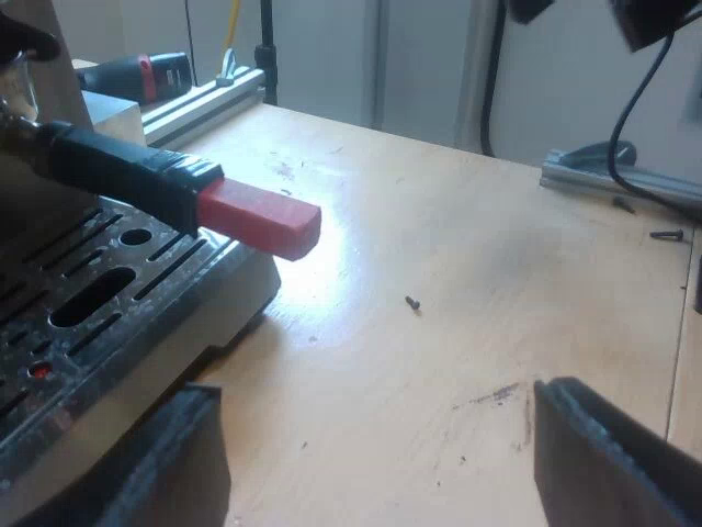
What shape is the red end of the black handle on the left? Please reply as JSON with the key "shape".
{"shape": "rectangular block"}
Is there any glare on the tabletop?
Yes, a bright patch of light reflects off the tabletop near the machine.
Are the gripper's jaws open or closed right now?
The gripper is open, with a wide gap between its two jaws.
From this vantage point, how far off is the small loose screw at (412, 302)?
about 18.2 in
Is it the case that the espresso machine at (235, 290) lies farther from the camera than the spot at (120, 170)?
yes
